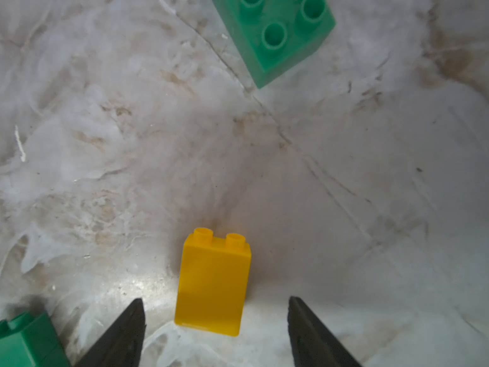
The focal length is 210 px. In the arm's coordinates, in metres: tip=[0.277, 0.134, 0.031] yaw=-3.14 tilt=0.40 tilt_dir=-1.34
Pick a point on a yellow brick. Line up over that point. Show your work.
Yellow brick: pixel (214, 269)
Spot straight below the gripper: (219, 304)
Gap right in the image ~ -0.003 m
Gap up in the image ~ 0.016 m
Image right, in the arm's axes = (cos(yaw), sin(yaw)) = (cos(-3.14), sin(-3.14)) = (-1.000, -0.002)
Image up, in the arm's axes = (-sin(yaw), cos(yaw)) = (0.002, -1.000)
Move = gap right * image right + gap up * image up = -0.003 * (-1.000, -0.002) + 0.016 * (0.002, -1.000) = (0.003, -0.016) m
Target = tip + move = (0.277, 0.134) + (0.003, -0.016) = (0.280, 0.118) m
Distance to move = sqrt(0.003**2 + (-0.016)**2) = 0.016 m
Lined up before the move (within 0.02 m)? 0.016 < 0.02, so yes
